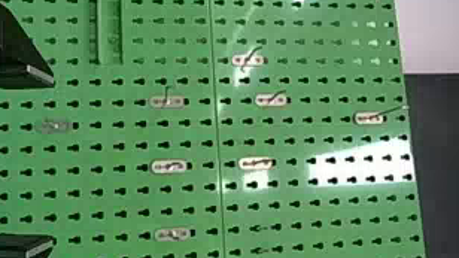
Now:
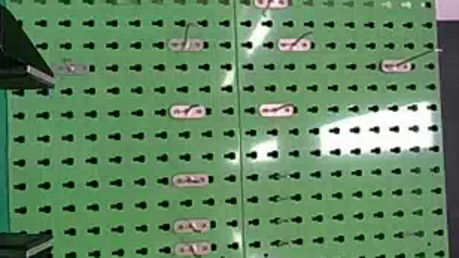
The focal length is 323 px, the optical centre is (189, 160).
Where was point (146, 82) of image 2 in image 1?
[128, 138]
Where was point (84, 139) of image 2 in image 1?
[66, 195]
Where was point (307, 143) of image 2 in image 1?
[287, 194]
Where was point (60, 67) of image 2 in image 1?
[44, 125]
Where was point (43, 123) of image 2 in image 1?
[26, 180]
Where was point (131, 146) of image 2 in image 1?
[113, 202]
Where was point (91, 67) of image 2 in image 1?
[75, 125]
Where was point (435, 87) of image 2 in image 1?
[407, 137]
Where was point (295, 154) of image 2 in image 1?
[276, 205]
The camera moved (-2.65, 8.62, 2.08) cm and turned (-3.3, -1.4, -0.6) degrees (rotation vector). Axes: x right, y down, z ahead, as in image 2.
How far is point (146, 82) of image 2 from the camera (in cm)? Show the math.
Match in image 1: (128, 138)
Lens distortion: small
Corrected for the turn = (128, 138) rotated by (3.3, 1.4, 0.6) degrees = (136, 119)
Parallax in y = 119 − 82 = 37 px
Pixels from centre = 119 − 160 = -41 px
Depth = (focal length × move down − pixels from centre × move ahead) ÷ parallax = (323 × 8.62 − (-41) × 2.08) ÷ 37 = (2784.26 − (-85.28)) ÷ 37 = 2869.54 ÷ 37 = 77.6 cm
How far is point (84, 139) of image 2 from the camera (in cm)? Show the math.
Match in image 1: (66, 195)
Lens distortion: small
Corrected for the turn = (66, 195) rotated by (3.3, 1.4, 0.6) degrees = (75, 175)
Parallax in y = 175 − 139 = 36 px
Pixels from centre = 175 − 160 = 15 px
Depth = (focal length × move down − pixels from centre × move ahead) ÷ parallax = (323 × 8.62 − 15 × 2.08) ÷ 36 = (2784.26 − 31.2) ÷ 36 = 2753.06 ÷ 36 = 76.5 cm
